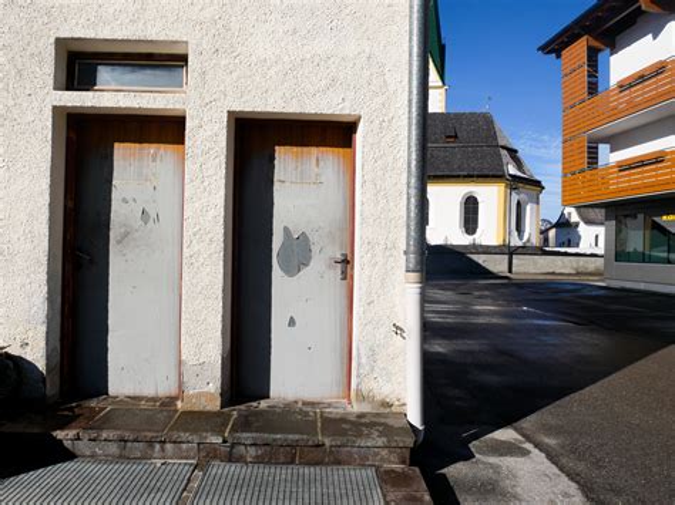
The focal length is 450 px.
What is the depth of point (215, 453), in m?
3.010
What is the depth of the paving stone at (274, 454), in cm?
300.8
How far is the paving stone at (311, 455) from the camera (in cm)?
300.6
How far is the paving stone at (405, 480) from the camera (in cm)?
283.2
